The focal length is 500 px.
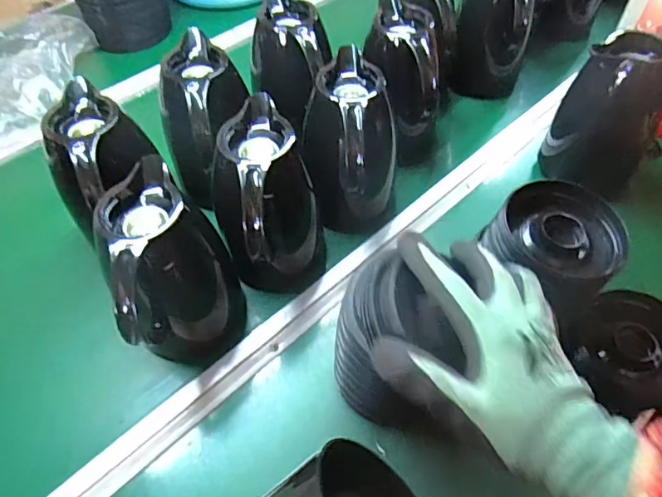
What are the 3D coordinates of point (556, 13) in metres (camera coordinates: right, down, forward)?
(0.435, -0.452, 0.945)

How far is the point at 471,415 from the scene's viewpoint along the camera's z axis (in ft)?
0.898

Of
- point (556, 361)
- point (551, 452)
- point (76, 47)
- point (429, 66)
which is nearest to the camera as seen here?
point (551, 452)

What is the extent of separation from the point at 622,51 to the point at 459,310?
0.490 metres

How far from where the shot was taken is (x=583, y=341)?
1.743ft

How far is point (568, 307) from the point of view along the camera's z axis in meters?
0.537

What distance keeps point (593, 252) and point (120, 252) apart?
0.448 m

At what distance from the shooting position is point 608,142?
660mm

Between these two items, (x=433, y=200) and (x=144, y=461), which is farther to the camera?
(x=433, y=200)

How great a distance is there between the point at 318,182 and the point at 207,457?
352 millimetres

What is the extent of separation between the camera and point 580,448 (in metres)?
0.257

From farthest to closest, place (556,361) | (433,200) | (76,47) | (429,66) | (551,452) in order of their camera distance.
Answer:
(76,47) → (433,200) → (429,66) → (556,361) → (551,452)

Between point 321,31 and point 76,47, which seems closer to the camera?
point 321,31

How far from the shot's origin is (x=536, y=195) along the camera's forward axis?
52.4 cm

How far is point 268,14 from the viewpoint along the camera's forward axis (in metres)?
0.657

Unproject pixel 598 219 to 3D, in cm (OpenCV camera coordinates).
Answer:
(27.7, -3.0, 50.7)

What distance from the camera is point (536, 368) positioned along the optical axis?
280mm

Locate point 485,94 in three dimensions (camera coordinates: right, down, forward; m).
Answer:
(0.267, -0.266, 0.851)

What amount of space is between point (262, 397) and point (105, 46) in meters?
0.778

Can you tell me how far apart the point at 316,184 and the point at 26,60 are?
1.799 feet

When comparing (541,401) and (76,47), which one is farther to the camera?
(76,47)

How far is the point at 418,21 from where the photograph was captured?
0.649 m

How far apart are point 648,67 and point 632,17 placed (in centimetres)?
29.3
